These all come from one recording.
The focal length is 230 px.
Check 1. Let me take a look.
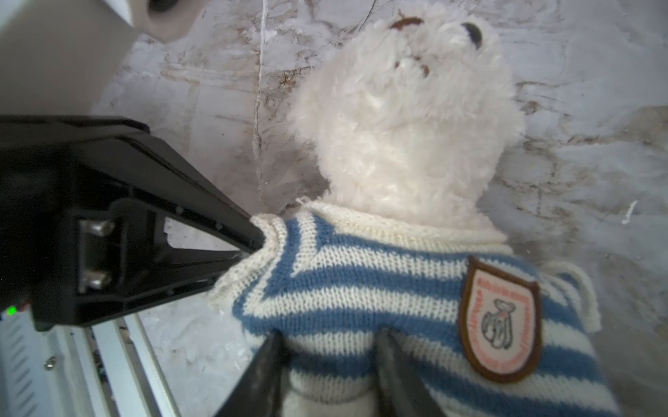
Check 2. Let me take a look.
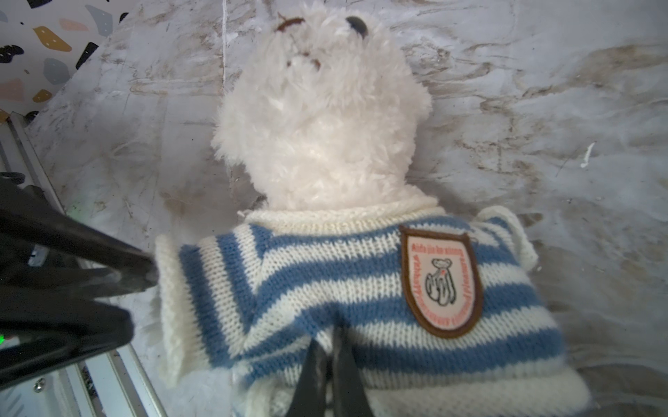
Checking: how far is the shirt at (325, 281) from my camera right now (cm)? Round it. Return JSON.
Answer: {"estimate_cm": 9}
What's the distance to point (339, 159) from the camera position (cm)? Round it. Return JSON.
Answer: {"estimate_cm": 10}
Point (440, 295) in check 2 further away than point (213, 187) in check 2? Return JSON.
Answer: {"estimate": false}
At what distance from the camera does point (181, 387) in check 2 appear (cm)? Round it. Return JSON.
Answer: {"estimate_cm": 17}
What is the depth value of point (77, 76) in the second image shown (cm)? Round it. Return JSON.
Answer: {"estimate_cm": 37}
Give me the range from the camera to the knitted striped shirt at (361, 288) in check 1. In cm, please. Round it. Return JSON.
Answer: {"estimate_cm": 8}
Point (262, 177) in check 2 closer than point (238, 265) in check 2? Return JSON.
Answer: {"estimate": false}
